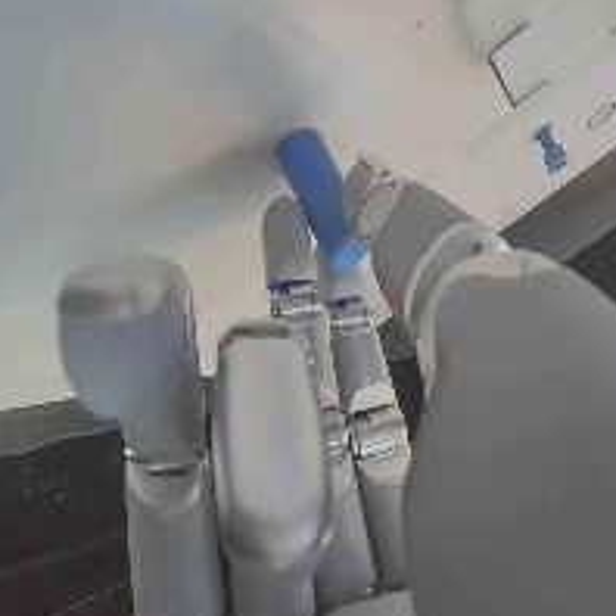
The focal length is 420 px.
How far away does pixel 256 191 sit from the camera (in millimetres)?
175

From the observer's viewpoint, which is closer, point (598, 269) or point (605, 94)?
point (605, 94)

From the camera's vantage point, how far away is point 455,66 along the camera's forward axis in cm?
15.2

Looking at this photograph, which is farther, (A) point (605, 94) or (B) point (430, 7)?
(A) point (605, 94)

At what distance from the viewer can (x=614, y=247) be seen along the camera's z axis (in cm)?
60.8

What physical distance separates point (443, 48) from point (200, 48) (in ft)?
0.286

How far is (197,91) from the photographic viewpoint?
0.123 m

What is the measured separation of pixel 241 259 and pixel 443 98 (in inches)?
4.47

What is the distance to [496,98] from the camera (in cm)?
17.5

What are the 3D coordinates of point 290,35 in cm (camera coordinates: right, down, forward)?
(-0.9, -6.5, 11.9)

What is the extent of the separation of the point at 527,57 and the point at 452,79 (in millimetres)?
33

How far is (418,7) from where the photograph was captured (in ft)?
0.403

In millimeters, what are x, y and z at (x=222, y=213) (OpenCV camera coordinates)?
(-36, -31, 177)

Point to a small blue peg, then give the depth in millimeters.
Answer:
(309,175), 139 millimeters

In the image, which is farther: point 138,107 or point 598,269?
point 598,269

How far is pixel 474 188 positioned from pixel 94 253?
208mm

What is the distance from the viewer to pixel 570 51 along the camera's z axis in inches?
5.15

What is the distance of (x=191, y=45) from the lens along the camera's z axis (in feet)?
0.360
